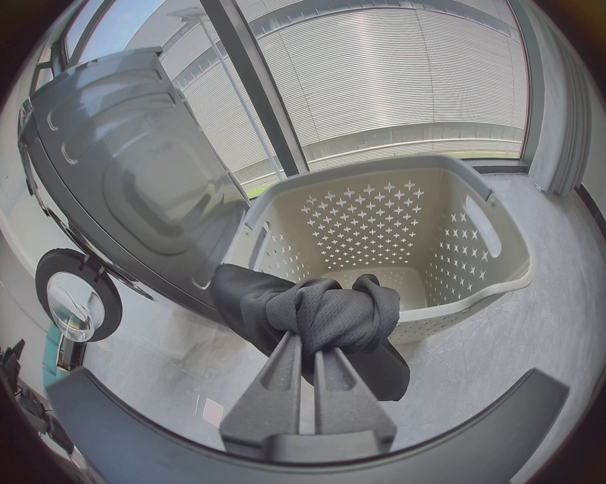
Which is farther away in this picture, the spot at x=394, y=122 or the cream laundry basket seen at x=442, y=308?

the spot at x=394, y=122

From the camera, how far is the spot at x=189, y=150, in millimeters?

327 millimeters

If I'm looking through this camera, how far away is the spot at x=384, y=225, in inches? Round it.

14 inches

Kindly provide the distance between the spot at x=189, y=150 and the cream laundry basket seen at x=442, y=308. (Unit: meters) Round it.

0.55 meters

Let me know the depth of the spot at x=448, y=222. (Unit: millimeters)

254 millimeters

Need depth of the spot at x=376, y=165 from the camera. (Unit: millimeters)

261 millimeters

